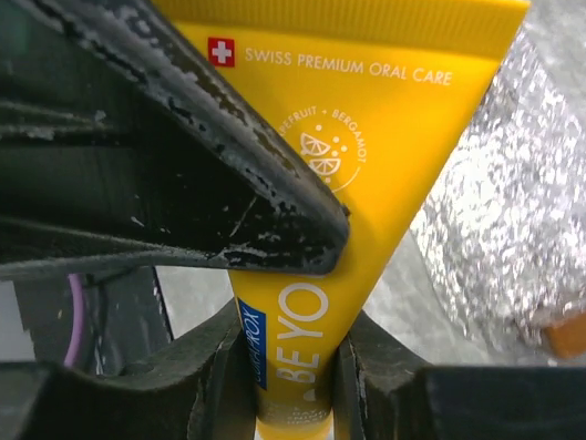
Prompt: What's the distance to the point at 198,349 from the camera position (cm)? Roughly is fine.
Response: 9 cm

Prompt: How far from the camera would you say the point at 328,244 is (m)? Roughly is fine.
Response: 0.07 m

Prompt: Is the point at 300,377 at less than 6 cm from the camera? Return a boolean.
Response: false

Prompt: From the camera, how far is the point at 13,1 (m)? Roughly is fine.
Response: 0.04 m

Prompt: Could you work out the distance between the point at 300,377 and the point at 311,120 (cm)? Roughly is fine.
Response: 6 cm

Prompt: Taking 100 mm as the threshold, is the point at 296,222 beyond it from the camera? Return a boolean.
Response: false

